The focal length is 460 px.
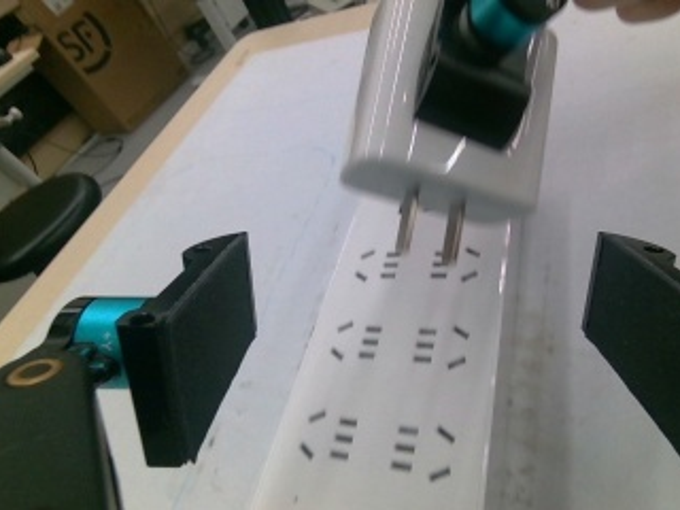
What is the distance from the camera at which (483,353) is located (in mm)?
176

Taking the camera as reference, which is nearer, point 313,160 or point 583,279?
point 583,279

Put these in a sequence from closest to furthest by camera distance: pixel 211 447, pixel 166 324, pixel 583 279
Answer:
pixel 166 324 < pixel 583 279 < pixel 211 447

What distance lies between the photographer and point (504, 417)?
18.2 cm

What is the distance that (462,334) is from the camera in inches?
7.29

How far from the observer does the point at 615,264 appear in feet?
0.299

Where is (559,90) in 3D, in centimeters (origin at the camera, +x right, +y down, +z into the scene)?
(15.5, -11.6, 31.0)

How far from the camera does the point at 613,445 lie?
0.535 ft

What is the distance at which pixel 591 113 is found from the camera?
0.282m

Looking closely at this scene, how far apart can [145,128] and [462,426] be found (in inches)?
113.24

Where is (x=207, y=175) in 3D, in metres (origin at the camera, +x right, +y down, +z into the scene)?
(-0.116, -0.070, 0.417)

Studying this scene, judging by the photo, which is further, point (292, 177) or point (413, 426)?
point (292, 177)

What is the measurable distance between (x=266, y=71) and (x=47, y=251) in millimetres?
853

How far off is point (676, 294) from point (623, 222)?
176mm

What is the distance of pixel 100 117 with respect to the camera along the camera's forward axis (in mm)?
2733

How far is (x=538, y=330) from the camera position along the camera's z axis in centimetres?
20.3

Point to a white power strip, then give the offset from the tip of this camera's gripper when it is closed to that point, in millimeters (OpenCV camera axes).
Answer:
(396, 415), offset (2, 55, 63)

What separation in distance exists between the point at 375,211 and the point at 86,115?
9.895 feet
